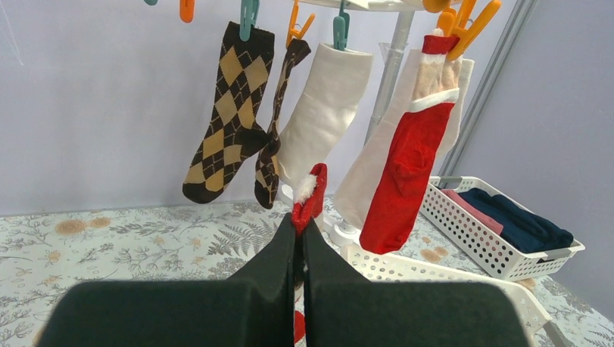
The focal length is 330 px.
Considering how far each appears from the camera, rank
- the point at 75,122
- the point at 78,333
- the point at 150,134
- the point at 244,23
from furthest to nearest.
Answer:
1. the point at 150,134
2. the point at 75,122
3. the point at 244,23
4. the point at 78,333

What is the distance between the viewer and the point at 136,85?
0.513m

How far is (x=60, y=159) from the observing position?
514 mm

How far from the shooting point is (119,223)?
54.2 centimetres

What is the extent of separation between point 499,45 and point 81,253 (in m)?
0.994

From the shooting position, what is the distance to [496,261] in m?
0.623

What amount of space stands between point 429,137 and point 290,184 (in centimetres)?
24.9

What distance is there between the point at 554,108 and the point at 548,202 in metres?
0.220

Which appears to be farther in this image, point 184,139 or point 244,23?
point 184,139

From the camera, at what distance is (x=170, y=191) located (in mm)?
621

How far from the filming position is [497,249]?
2.037 ft

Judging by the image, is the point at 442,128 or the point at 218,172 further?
the point at 218,172

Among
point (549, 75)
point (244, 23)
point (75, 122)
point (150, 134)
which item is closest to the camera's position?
point (244, 23)

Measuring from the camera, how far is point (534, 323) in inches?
17.87

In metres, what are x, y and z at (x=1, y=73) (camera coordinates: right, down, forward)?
(-0.411, -0.134, 0.435)

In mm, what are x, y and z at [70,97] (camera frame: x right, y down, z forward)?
(-353, -114, 481)

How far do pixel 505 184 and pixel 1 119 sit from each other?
40.72 inches

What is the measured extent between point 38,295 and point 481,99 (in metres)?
1.002

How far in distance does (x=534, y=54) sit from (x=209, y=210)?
32.76 inches

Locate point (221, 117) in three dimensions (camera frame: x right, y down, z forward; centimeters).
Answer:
(-12.7, -8.3, 48.4)

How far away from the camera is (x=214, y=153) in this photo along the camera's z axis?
51.0 cm

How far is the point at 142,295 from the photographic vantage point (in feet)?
0.109

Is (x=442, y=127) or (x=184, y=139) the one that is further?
(x=184, y=139)
